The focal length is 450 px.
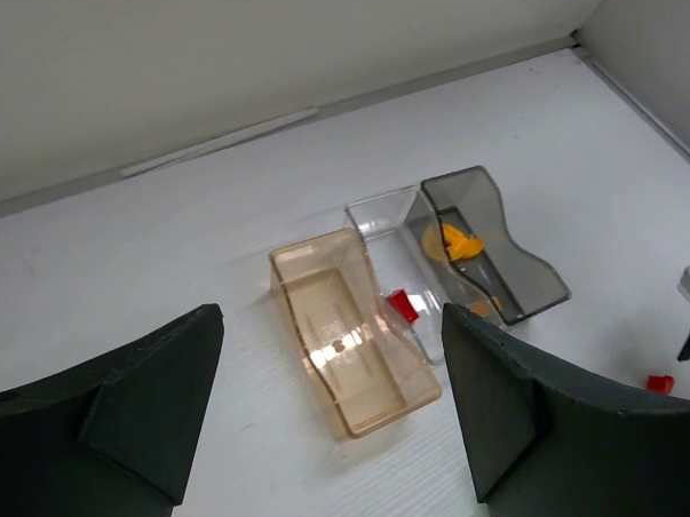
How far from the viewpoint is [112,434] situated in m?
0.081

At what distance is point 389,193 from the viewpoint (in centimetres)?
42.4

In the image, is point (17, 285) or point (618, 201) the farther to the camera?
point (618, 201)

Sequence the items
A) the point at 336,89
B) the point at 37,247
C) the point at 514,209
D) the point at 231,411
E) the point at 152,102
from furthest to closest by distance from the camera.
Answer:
the point at 336,89, the point at 514,209, the point at 152,102, the point at 37,247, the point at 231,411

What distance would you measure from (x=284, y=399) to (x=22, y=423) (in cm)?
33.0

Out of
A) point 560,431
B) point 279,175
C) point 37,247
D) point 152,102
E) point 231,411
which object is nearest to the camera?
point 560,431

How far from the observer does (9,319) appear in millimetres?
364

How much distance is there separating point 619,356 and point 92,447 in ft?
1.672

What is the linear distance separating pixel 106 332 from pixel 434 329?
293 millimetres

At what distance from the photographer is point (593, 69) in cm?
71.5

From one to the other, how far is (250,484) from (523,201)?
42.6 cm

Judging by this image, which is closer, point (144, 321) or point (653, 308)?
point (144, 321)

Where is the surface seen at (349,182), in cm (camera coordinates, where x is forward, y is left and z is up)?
(50.2, -0.5, 8.5)

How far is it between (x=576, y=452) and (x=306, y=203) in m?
0.431

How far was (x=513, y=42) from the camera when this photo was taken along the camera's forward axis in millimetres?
686

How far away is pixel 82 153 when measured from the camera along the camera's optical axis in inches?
17.25

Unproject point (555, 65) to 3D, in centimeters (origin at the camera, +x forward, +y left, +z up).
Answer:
(69.4, -32.8, 30.0)

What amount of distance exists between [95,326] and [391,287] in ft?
0.880

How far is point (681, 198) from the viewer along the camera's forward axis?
60.0 centimetres

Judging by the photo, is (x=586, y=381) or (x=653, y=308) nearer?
(x=586, y=381)

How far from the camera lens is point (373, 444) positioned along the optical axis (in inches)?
14.62

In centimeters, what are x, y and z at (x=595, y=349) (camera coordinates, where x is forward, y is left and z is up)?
(45.8, -25.9, -9.4)

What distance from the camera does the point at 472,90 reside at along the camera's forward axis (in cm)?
62.4
